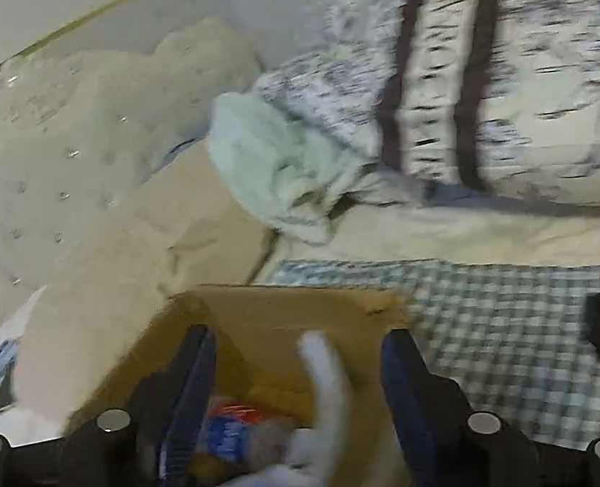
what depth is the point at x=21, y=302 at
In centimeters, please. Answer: I'd say 100.1 centimeters.
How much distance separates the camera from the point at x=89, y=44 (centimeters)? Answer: That's 121.1 centimeters.
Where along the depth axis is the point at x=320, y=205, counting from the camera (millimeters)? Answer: The depth is 665 millimeters.
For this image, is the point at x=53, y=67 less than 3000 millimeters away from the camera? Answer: Yes
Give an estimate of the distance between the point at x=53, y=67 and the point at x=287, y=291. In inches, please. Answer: I'd say 47.3 inches.
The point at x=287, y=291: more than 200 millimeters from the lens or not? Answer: Yes
